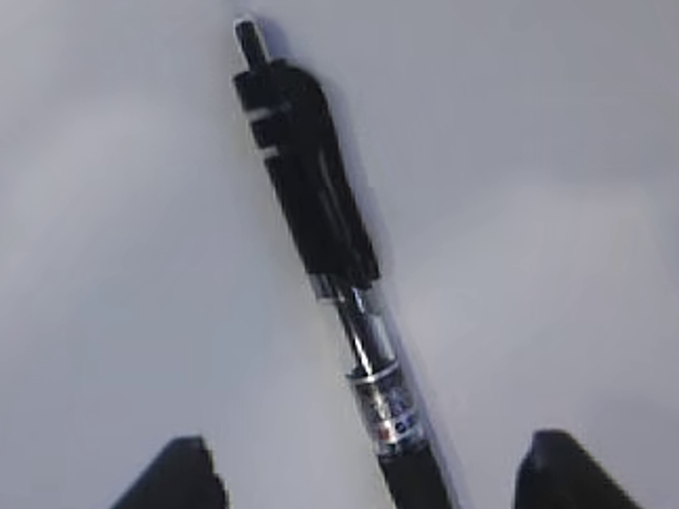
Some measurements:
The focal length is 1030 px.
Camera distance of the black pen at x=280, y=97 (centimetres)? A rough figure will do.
About 20 centimetres from the camera.
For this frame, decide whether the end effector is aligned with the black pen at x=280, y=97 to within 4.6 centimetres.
Yes
